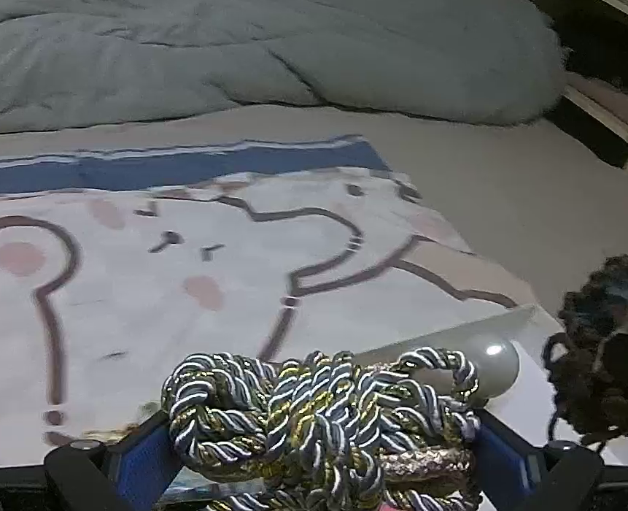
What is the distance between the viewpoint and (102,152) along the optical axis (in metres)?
0.61

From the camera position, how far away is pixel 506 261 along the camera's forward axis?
687 millimetres

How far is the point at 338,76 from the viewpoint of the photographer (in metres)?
0.86

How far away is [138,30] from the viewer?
69.4 centimetres

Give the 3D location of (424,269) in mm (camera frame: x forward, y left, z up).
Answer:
(580, -118, -14)

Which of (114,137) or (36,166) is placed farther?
(114,137)

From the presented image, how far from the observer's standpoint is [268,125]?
78.3 centimetres

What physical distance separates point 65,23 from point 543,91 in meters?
0.98

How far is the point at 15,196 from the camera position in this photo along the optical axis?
0.47m

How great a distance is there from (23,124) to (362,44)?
1.884ft

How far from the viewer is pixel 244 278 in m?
0.50

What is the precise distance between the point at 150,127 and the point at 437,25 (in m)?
0.67

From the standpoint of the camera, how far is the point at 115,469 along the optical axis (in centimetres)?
9.9

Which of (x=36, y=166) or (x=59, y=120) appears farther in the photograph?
(x=59, y=120)

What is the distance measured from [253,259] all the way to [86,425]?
0.785 ft

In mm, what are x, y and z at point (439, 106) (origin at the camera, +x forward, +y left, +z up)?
(988, -235, 283)

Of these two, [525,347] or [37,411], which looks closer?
[37,411]
